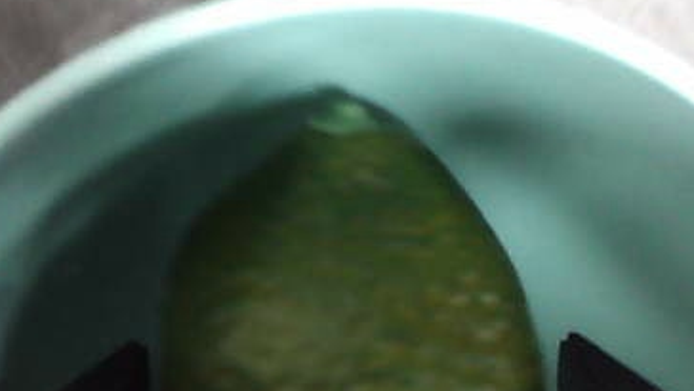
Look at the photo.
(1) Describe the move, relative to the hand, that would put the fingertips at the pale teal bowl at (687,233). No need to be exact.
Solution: Roughly 0.04 meters right, 0.02 meters up and 0.00 meters back.
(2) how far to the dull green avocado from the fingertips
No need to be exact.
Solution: 0.03 meters.
